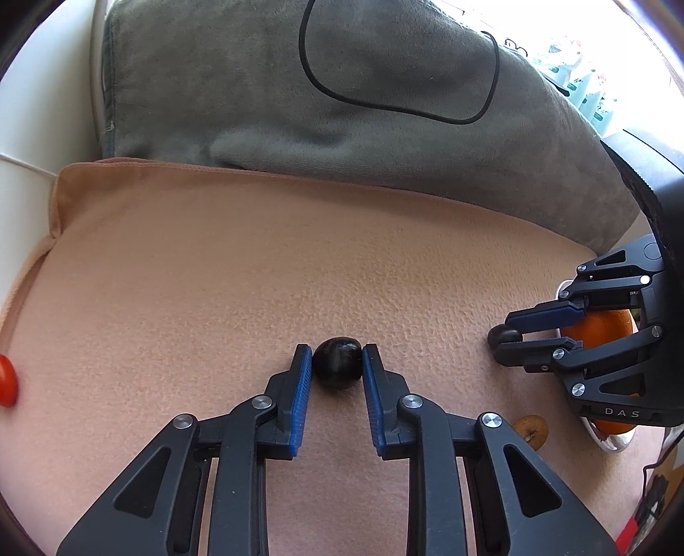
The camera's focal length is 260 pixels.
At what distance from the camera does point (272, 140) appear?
18.6 centimeters
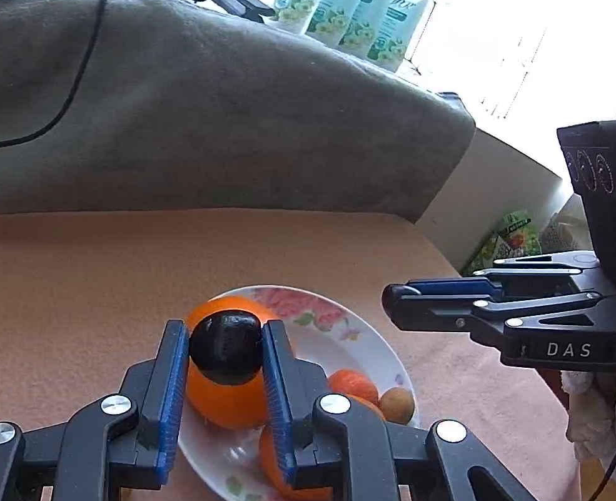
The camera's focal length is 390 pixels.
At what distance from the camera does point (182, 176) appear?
30.2 centimeters
